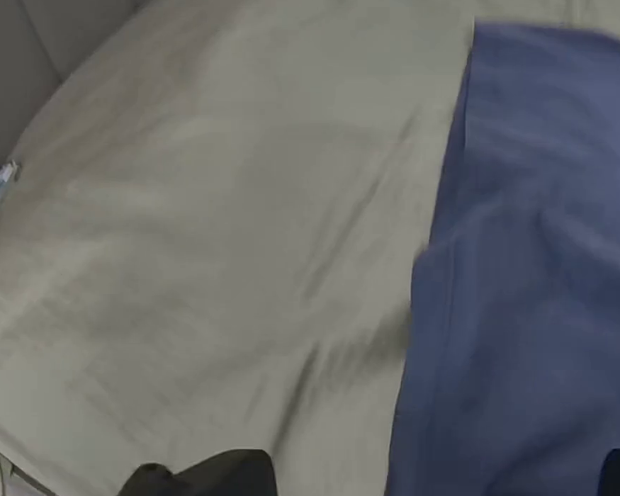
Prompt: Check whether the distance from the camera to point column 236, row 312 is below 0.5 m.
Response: yes

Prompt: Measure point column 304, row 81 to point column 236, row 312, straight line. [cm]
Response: 18.1 cm

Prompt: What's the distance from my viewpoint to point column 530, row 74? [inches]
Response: 9.7 in

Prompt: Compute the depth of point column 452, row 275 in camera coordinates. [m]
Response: 0.179 m

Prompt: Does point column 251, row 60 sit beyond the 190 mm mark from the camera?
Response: yes

